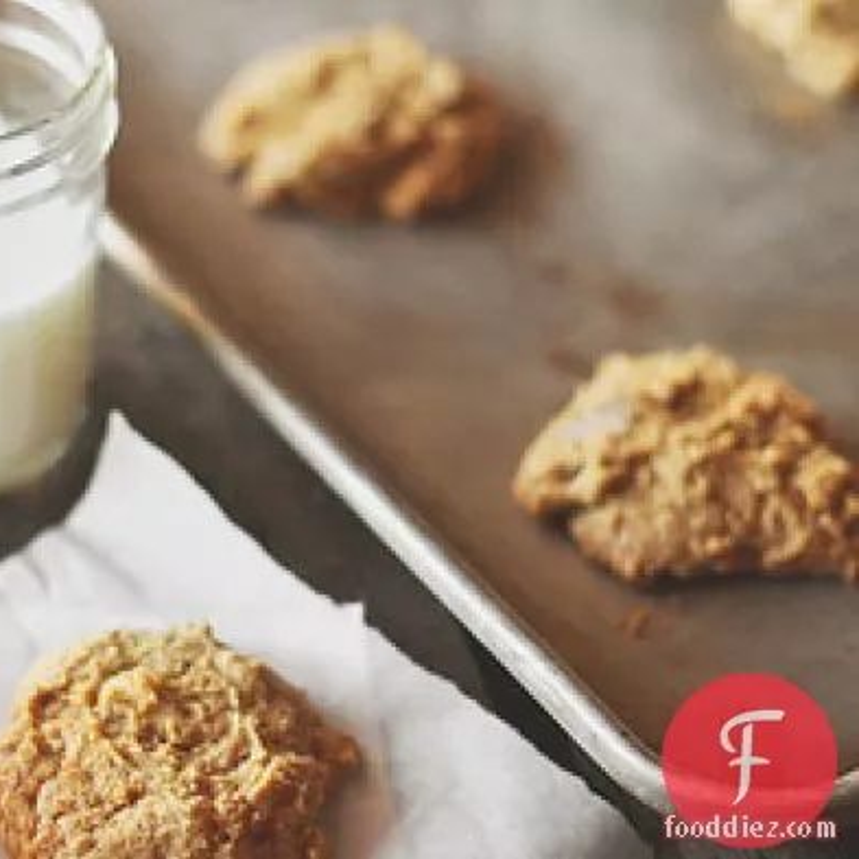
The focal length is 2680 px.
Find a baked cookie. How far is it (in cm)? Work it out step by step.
Location: (355, 127)
Edges: (202, 127), (501, 130)
Apparent span = √((501 - 202)² + (130 - 127)²) = 299 px
True span ≈ 6.9 cm
Depth = focal length × true span / apparent span = 2680 × 6.9 / 299 = 61.8 cm
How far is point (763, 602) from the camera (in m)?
0.524
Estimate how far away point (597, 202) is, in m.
0.613
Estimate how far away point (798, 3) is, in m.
0.642
